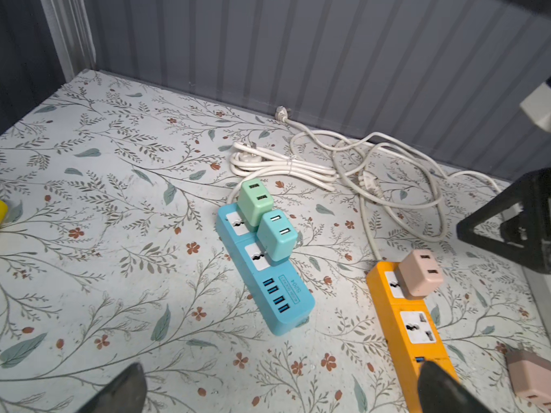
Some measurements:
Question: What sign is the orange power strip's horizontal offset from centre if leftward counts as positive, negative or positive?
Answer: negative

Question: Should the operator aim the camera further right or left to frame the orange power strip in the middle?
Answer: right

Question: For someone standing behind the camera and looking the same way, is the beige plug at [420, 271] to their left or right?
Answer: right

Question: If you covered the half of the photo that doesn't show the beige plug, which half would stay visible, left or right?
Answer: right

